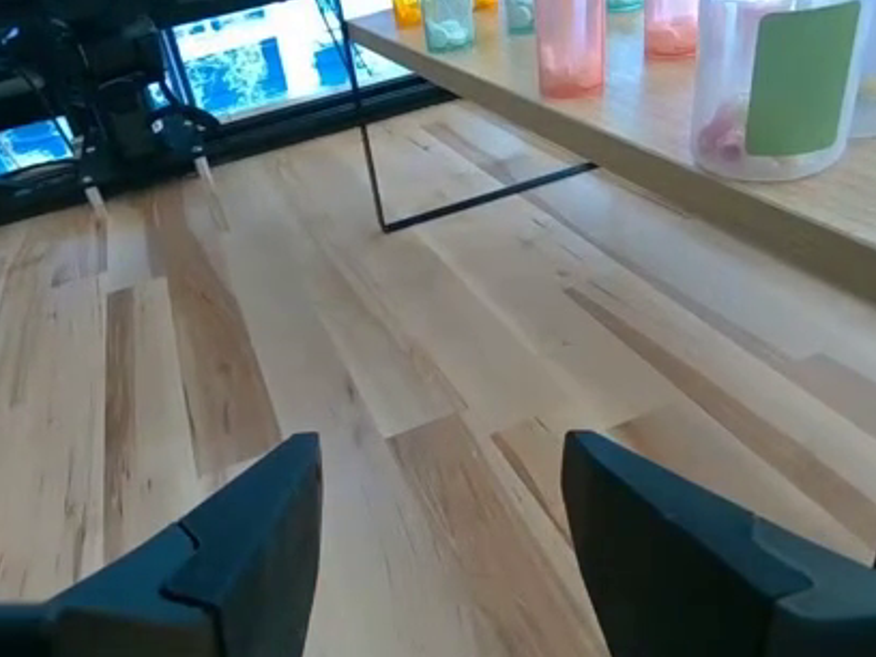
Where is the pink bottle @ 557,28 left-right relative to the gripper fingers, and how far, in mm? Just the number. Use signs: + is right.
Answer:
44
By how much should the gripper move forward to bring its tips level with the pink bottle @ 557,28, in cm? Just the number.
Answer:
15.2
